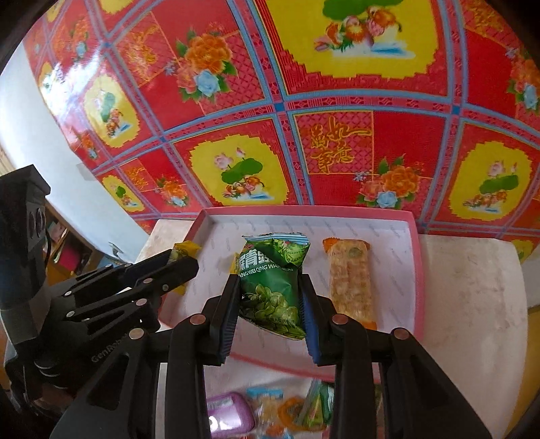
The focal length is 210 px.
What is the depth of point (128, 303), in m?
0.090
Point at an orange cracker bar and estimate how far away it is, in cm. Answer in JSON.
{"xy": [351, 284], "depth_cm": 17.6}
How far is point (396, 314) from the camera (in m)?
0.161
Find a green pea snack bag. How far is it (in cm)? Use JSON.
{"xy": [273, 287], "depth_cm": 10.3}
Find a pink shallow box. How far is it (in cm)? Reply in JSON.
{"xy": [405, 257], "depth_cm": 19.1}
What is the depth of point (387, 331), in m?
0.155
